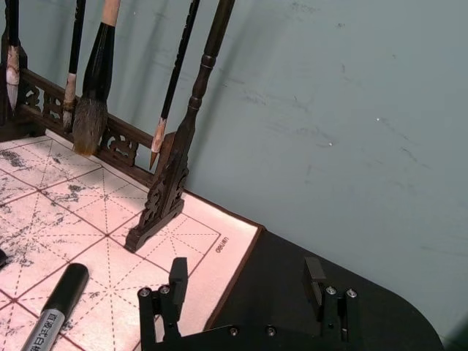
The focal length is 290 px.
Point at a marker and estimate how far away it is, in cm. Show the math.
Position in the image: (55, 307)
Endpoints: (45, 304), (69, 317)
Size in pixels = √((69 − 45)² + (317 − 304)²) = 27 px
True size ≈ 2.0 cm
Distance from the camera = focal length × true size ÷ size in pixels = 290 × 2.0 ÷ 27 = 21.5 cm
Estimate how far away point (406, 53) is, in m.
0.33
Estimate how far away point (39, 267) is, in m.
0.26
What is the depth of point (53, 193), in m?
0.34
